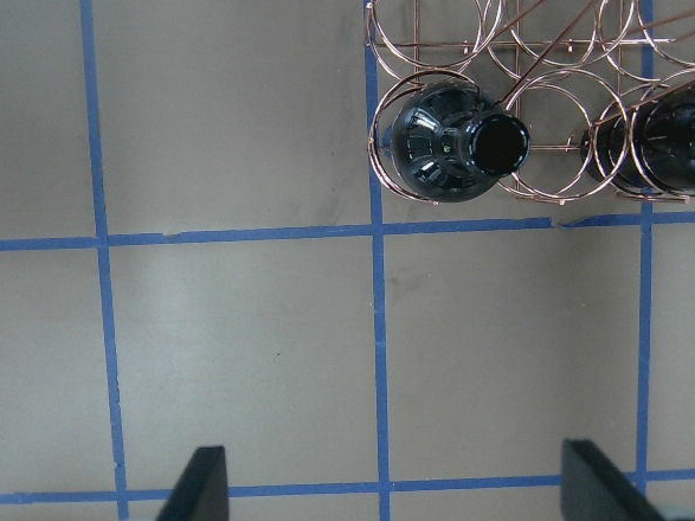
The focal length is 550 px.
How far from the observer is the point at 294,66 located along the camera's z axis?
0.47 m

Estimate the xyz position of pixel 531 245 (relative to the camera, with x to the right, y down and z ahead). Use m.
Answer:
(0.162, -0.013, 0.482)

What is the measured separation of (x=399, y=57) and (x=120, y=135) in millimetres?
250

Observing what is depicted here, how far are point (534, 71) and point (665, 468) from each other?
38.1cm

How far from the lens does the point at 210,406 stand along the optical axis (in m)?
0.51

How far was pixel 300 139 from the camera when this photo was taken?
475 mm

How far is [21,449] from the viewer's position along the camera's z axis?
514mm

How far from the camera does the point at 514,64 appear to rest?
465mm

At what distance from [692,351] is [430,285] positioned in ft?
0.80

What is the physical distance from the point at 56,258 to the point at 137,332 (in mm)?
97

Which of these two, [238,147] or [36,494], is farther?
[36,494]

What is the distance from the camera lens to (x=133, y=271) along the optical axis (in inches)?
19.36

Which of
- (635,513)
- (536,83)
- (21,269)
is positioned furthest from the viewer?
(21,269)

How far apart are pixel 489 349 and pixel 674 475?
0.21 metres

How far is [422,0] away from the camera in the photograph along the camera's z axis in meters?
0.46

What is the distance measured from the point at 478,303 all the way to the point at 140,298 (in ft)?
1.00

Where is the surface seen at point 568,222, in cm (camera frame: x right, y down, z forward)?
(19.5, -3.4, 47.9)

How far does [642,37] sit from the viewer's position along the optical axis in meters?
0.46

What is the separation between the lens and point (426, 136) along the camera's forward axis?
30.4cm

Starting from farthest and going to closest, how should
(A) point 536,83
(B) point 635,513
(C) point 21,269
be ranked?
1. (C) point 21,269
2. (A) point 536,83
3. (B) point 635,513

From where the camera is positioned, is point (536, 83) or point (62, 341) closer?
point (536, 83)

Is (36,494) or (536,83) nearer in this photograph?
(536,83)

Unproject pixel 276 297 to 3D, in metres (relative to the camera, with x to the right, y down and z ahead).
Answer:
(-0.064, 0.033, 0.492)
